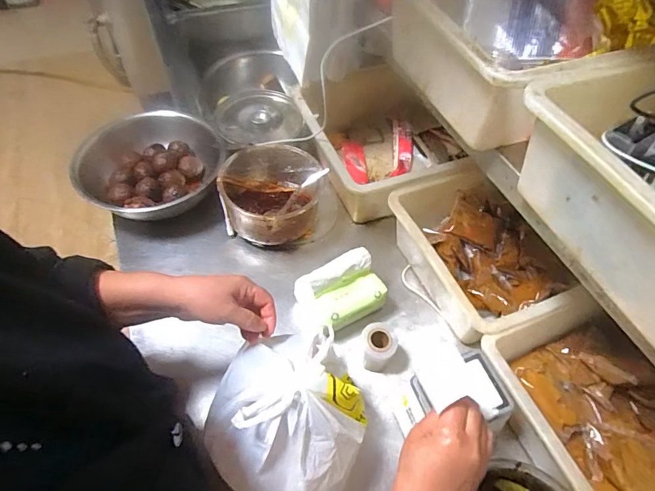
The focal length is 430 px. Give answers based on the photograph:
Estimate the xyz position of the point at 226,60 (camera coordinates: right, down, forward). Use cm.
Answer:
(-33.0, -60.6, 140.0)

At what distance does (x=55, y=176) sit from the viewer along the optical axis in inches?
83.66

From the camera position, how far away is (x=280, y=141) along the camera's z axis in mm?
785

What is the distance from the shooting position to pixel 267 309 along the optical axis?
1.681 feet

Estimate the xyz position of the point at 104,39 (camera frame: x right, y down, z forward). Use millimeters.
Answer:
(-1213, -1118, 2319)

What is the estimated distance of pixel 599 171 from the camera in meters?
0.332

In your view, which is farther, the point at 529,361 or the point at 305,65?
the point at 305,65

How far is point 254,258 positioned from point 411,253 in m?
0.276

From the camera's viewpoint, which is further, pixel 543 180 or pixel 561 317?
pixel 561 317

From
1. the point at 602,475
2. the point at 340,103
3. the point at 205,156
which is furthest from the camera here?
the point at 340,103

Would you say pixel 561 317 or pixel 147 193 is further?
pixel 147 193

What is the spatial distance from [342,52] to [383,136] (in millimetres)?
243

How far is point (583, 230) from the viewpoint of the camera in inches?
15.49

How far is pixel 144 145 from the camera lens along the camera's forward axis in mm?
849

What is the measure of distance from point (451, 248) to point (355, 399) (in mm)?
322

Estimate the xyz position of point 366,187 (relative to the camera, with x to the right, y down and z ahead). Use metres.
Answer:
(0.064, -0.095, 0.700)

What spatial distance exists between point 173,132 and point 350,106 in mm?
381

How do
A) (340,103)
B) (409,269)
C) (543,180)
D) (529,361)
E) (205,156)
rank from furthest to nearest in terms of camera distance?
(340,103) → (205,156) → (409,269) → (529,361) → (543,180)

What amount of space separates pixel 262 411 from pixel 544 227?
0.354 m

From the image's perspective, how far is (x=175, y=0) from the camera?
142.5 centimetres

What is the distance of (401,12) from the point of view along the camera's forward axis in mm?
524

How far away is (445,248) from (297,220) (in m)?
0.249

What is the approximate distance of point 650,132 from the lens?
1.382 ft
